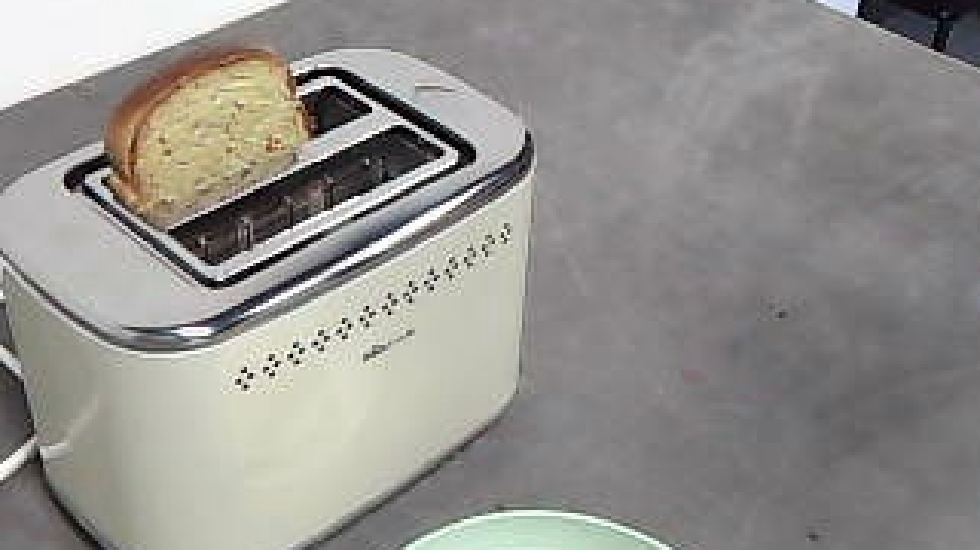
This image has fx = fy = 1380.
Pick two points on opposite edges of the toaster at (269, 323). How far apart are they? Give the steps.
True size ≈ 25.5 cm
Opposite edges: (35, 417), (531, 219)
Size in pixels = √((531 − 35)² + (417 − 219)²) = 534 px
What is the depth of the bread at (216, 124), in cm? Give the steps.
True size ≈ 9.5 cm
Opposite edges: (115, 176), (295, 85)
Size in pixels = √((295 − 115)² + (176 − 85)²) = 202 px
Depth = focal length × true size / size in pixels = 1380 × 9.5 / 202 = 64.9 cm
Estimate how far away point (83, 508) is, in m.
0.681
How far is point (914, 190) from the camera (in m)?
0.970
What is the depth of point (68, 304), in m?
0.574
